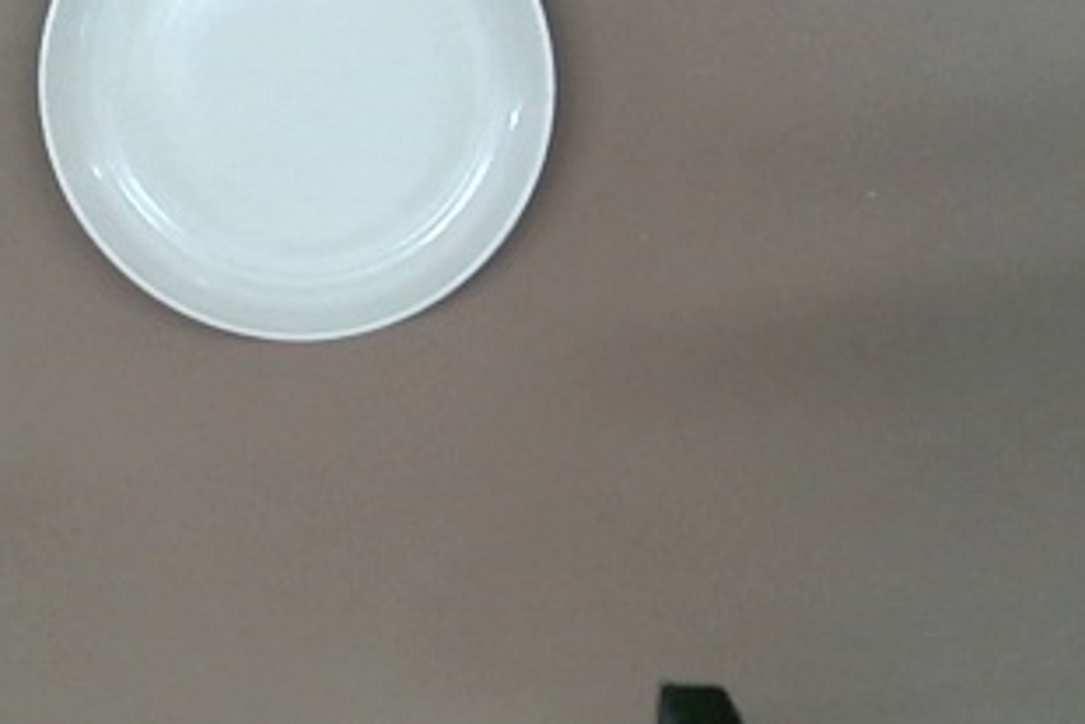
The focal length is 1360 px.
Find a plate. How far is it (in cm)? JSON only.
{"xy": [299, 43], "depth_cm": 53.6}
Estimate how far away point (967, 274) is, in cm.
55.2
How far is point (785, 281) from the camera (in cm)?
55.5
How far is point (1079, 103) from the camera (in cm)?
53.5
